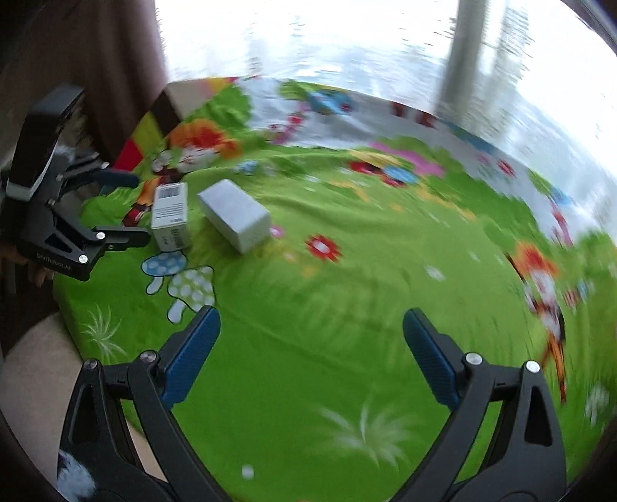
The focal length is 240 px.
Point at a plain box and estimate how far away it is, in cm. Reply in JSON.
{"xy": [234, 214], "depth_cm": 22.4}
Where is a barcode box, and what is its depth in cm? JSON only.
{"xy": [170, 214], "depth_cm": 21.5}
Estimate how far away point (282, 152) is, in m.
0.38
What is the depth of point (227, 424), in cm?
13.3
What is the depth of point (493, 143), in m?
0.37
